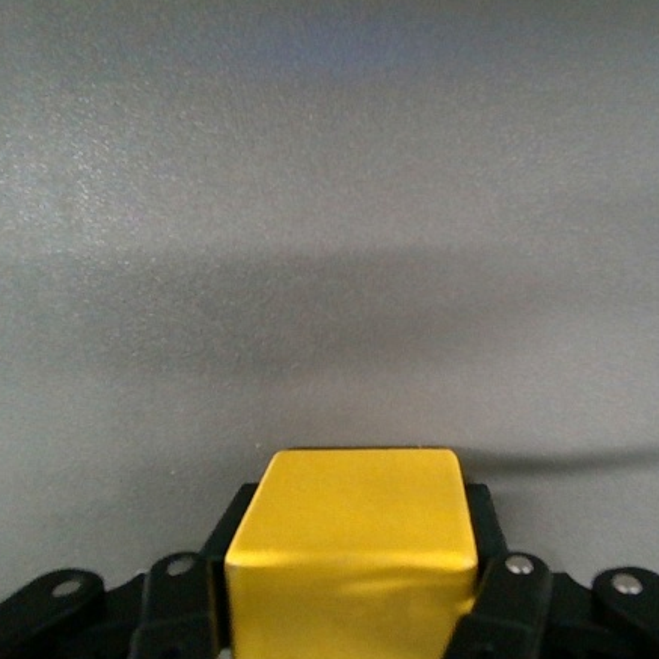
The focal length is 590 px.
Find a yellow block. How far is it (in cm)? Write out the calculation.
Pixel: (350, 548)
Endpoints: (223, 561), (477, 561)
Size in the image = 477 − 223 = 254 px
True size ≈ 4.7 cm
Depth = focal length × true size / size in the image = 590 × 4.7 / 254 = 10.9 cm
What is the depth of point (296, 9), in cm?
13.2
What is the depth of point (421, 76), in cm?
13.5
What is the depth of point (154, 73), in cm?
13.5
